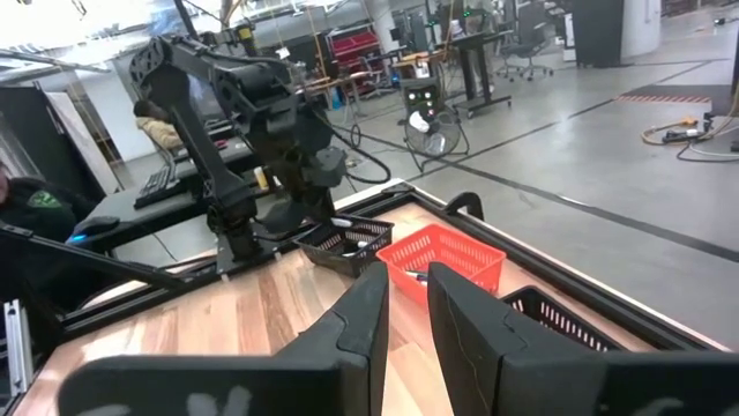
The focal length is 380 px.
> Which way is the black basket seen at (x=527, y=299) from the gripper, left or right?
right
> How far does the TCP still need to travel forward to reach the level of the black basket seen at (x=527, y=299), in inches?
9.7
